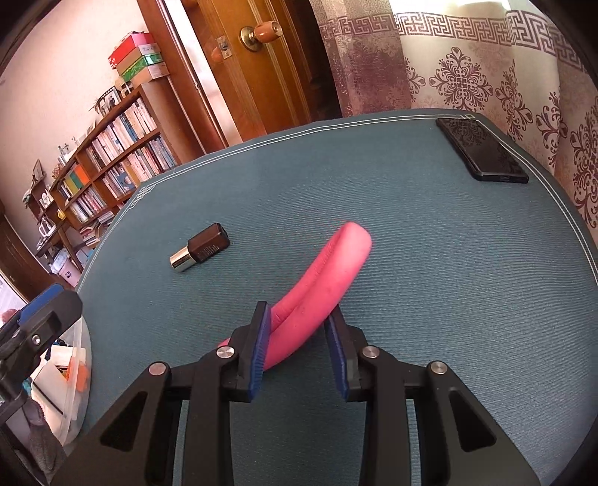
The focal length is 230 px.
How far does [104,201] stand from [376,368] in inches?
70.78

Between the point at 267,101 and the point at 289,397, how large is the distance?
1.699 ft

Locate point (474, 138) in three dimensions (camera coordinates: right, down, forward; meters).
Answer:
(0.220, -0.136, 0.191)

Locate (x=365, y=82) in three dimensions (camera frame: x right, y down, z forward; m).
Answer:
(0.155, -0.363, 0.386)

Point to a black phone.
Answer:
(482,150)

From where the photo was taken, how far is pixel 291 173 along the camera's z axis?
10.05 inches

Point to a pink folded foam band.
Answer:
(329, 269)

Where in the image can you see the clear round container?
(77,378)

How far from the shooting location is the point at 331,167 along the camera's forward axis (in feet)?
0.787

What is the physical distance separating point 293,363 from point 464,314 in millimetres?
103

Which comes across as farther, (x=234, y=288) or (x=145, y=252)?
(x=145, y=252)

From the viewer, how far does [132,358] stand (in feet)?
0.492

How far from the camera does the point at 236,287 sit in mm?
168

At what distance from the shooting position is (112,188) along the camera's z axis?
1.168 meters

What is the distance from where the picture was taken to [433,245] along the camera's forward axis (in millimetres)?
138

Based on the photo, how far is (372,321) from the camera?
0.396ft

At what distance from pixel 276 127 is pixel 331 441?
1.776 feet

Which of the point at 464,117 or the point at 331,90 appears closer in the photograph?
the point at 464,117

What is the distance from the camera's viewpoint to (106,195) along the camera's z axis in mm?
1169

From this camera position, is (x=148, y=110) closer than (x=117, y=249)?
No
